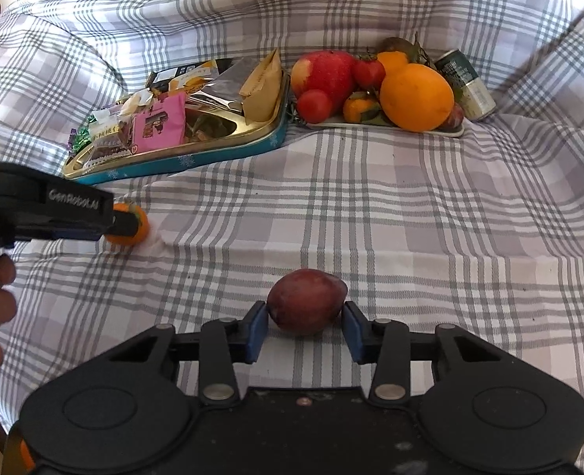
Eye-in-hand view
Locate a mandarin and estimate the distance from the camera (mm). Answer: (140, 223), 204 mm
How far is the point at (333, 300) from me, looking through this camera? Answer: I'd say 130 mm.
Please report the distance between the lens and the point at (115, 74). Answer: Estimated at 384 mm.
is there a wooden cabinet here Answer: no
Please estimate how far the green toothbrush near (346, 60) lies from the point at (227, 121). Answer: I can't find the green toothbrush in this picture.
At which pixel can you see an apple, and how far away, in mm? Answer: (322, 76), 259 mm
